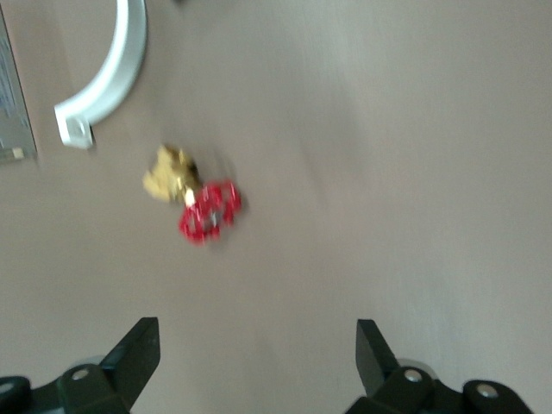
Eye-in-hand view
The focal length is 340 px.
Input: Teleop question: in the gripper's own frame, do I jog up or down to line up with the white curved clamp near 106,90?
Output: It's up in the gripper's frame.
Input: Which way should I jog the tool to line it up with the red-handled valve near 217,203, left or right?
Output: Looks like left.
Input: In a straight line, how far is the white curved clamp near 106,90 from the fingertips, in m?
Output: It's 0.213 metres.
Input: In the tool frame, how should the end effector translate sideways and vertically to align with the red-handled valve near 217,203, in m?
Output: Shift 0.031 metres left and 0.061 metres up.
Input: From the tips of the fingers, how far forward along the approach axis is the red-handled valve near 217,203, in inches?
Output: Still 2.8 inches.
